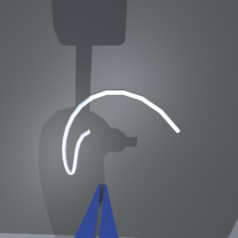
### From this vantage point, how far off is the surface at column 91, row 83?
18.7 centimetres

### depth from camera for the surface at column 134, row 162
22.9 centimetres

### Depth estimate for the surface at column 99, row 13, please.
16.4 centimetres

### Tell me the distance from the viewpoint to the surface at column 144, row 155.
22.6 centimetres

